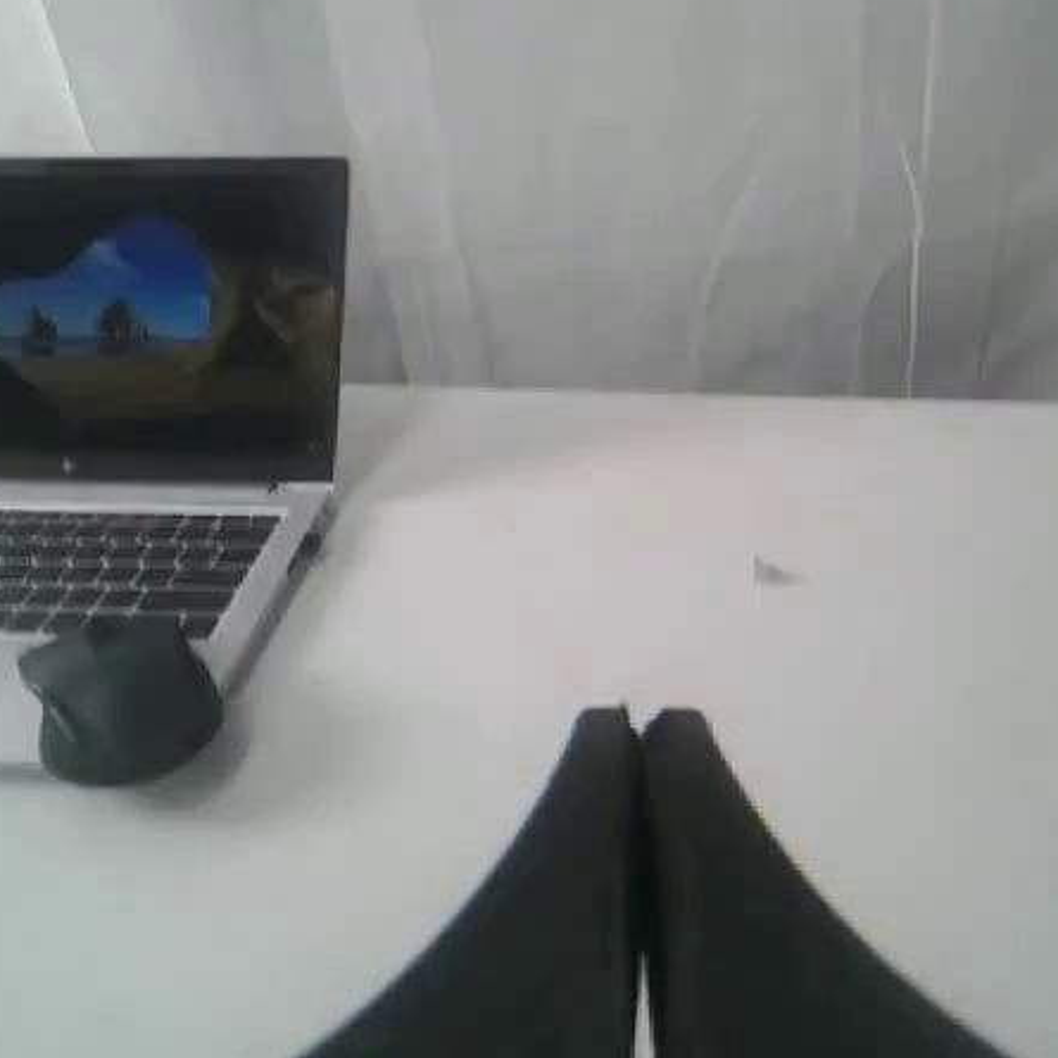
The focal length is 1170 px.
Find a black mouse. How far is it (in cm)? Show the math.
Position in the image: (120, 702)
Opposite edges: (104, 618), (145, 782)
Apparent size = √((145 - 104)² + (782 - 618)²) = 169 px
True size ≈ 7.4 cm
Depth = focal length · true size / apparent size = 1170 · 7.4 / 169 = 51.2 cm
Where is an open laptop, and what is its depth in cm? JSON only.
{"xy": [96, 417], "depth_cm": 67.3}
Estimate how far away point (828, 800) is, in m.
0.471
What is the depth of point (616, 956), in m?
0.075
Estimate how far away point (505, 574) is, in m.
0.607
